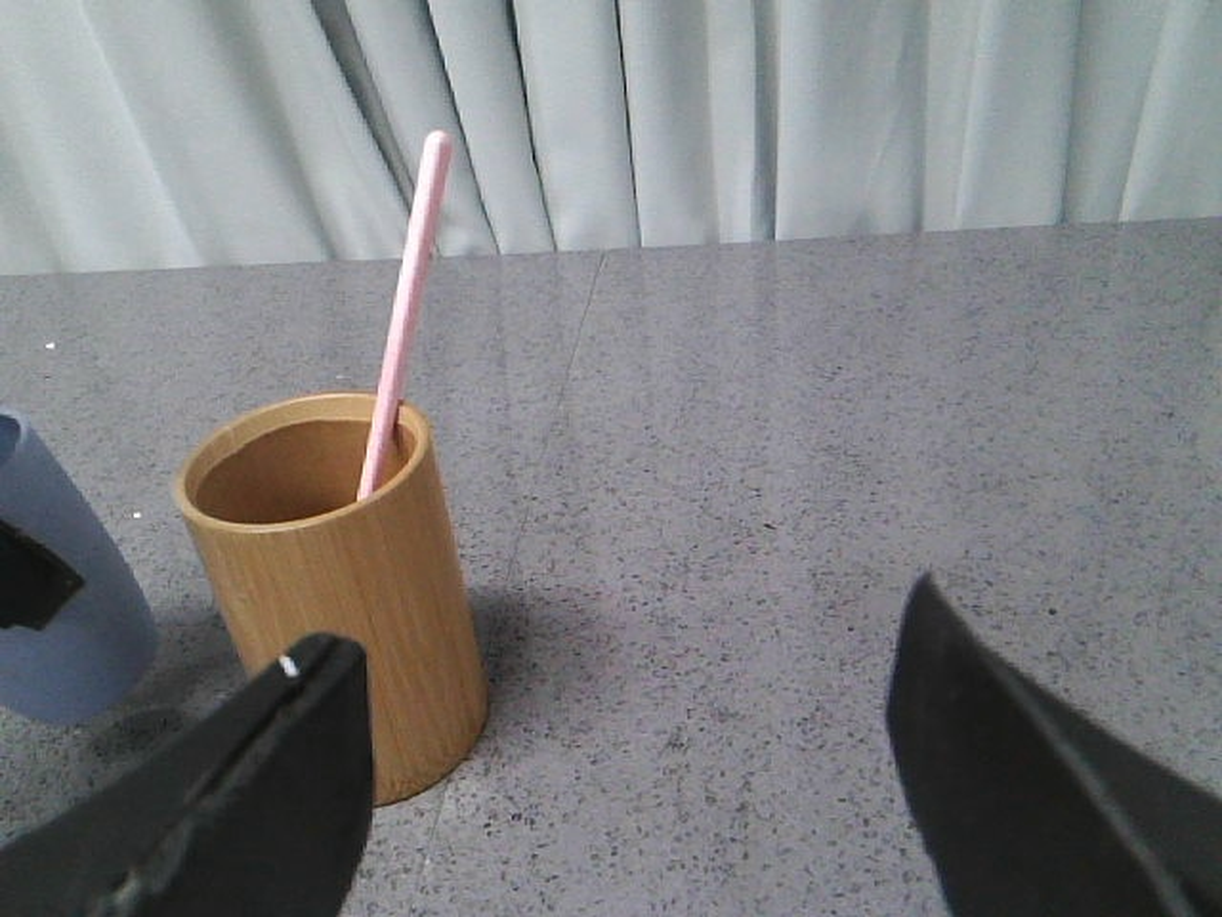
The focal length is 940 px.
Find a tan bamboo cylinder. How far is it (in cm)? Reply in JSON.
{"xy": [302, 558], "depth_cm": 28.1}
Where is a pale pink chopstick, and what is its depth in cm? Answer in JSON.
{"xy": [434, 161], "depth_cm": 31.3}
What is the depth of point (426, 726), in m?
0.335
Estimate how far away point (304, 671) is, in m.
0.100
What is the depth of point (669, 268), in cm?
72.8
